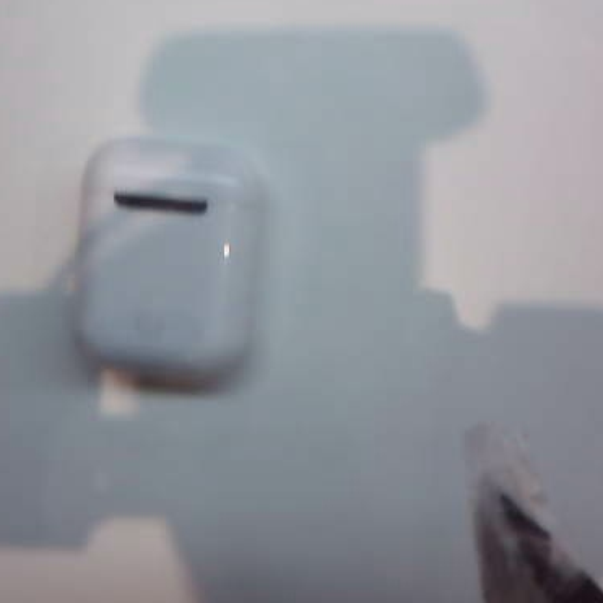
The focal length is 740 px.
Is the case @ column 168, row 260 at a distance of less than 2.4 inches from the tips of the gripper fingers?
nope
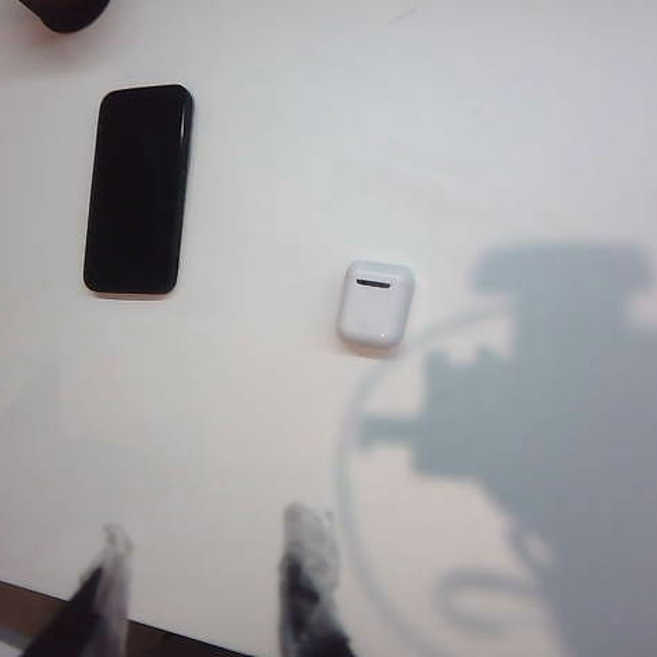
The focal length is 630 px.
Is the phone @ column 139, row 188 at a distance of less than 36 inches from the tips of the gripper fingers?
yep
